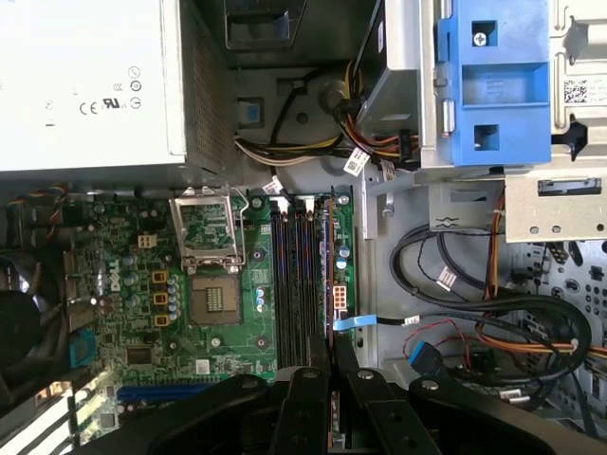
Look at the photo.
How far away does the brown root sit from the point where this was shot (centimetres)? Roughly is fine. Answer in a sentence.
I don't see the brown root anywhere in the frame.
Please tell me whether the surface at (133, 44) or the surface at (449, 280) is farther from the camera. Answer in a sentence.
It's the surface at (449, 280).
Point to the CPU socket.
(213, 303)
